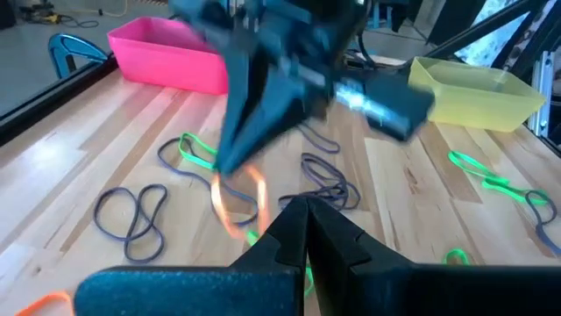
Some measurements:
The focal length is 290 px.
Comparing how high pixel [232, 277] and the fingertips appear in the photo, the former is lower.
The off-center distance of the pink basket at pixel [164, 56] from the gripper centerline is 18.5 centimetres to the left.
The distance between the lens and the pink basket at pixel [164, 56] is 41.5 centimetres.
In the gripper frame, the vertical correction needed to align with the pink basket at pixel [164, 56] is 5.7 centimetres up.
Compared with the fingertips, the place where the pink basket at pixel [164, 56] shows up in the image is higher.
